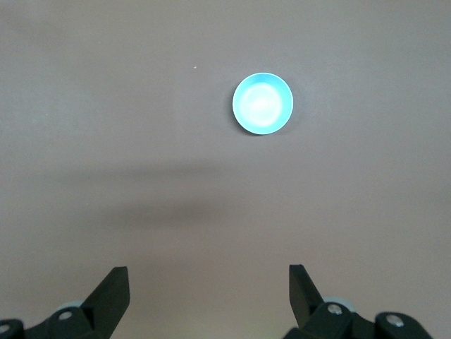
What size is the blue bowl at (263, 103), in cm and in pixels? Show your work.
Actual size: about 12.6 cm
Opposite edges: (262, 73), (262, 135)
Apparent size = 135 - 73 = 62 px
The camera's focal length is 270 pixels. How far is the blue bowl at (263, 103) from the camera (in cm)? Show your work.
Depth = focal length * actual size / apparent size = 270 * 12.6 / 62 = 54.9 cm
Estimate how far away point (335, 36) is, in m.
0.56
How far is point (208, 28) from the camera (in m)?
0.56
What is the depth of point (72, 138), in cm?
60.0
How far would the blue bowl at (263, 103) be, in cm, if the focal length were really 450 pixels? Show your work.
Depth = focal length * actual size / apparent size = 450 * 12.6 / 62 = 91.5 cm
